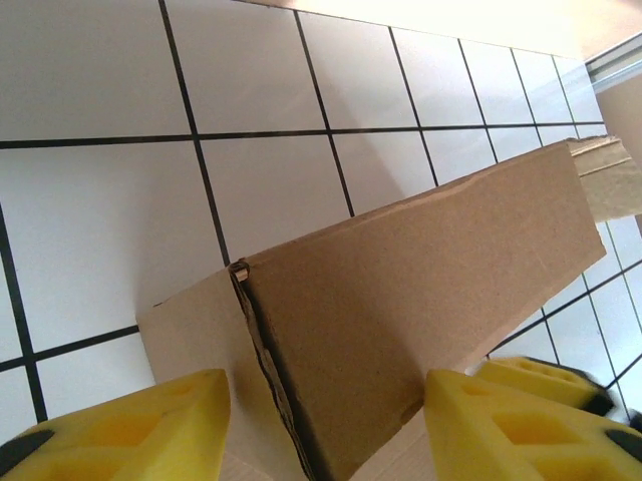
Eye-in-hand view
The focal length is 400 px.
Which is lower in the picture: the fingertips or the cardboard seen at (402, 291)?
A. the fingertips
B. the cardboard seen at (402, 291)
A
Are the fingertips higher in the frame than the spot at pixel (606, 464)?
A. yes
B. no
A
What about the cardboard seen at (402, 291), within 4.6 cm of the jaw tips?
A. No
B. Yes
B
